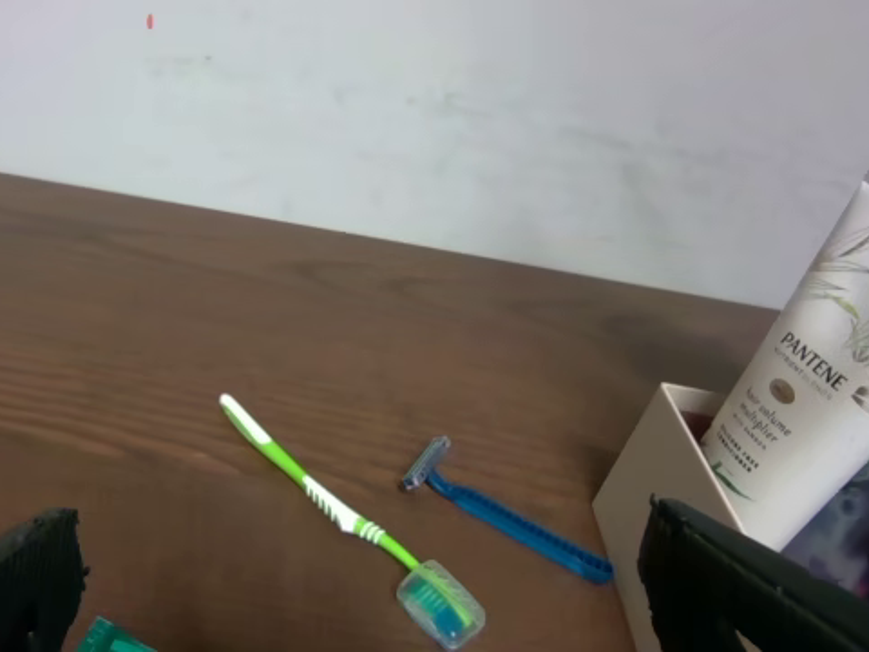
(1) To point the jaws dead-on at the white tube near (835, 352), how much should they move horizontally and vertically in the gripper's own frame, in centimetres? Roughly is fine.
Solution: right by 19 centimetres; down by 4 centimetres
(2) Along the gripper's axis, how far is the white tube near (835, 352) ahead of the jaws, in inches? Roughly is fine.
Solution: ~5 inches
